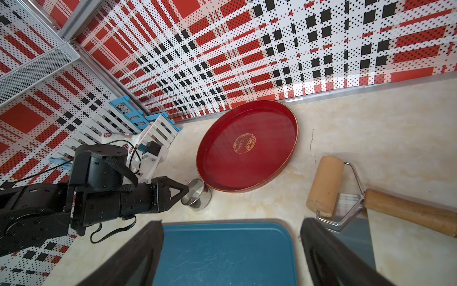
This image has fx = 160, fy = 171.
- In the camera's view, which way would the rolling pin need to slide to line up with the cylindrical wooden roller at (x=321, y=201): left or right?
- Left.
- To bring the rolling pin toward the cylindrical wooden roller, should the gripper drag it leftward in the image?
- Yes.
